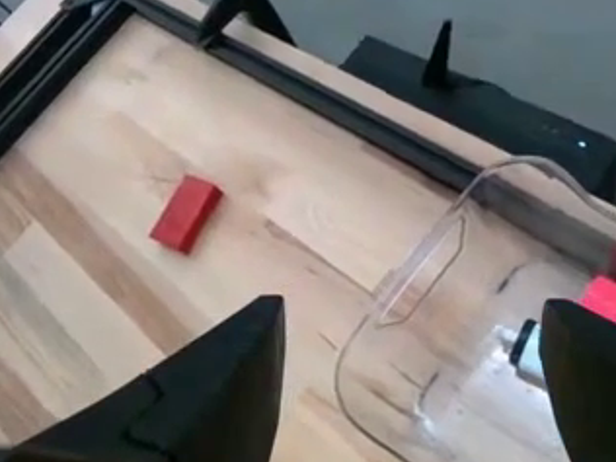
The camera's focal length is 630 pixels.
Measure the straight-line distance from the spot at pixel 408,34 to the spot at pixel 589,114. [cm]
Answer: ~54.8 cm
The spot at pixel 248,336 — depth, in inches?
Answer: It's about 3.5 in away.
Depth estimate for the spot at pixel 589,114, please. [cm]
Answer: It's roughly 140.1 cm from the lens.
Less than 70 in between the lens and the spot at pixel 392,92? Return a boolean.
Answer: True
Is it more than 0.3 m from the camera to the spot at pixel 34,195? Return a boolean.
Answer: True
